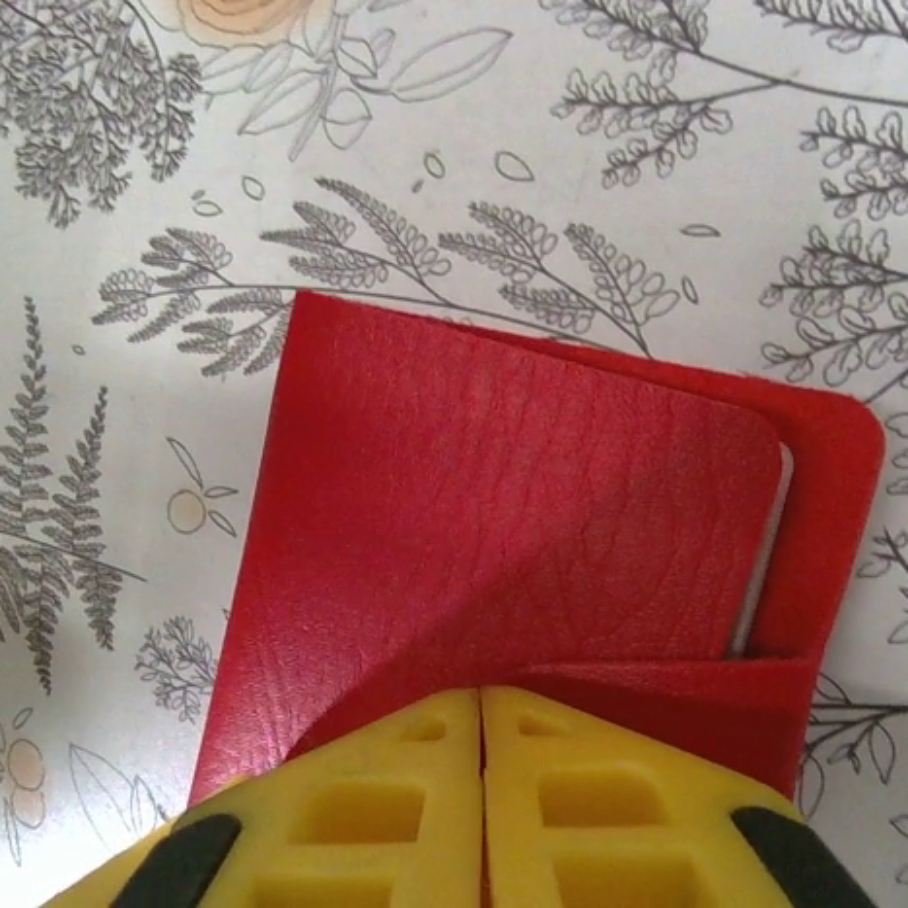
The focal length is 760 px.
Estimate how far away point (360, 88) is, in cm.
12.3
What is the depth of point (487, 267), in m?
0.114
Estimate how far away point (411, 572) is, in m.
0.104
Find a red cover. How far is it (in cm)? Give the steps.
Location: (473, 498)
Edge pixels: (247, 546), (820, 655)
Span in pixels = √((820 - 247)² + (655 - 546)²) = 583 px
Real span ≈ 8.1 cm
Distance from the camera = focal length × real span / span in pixels = 760 × 8.1 / 583 = 10.6 cm
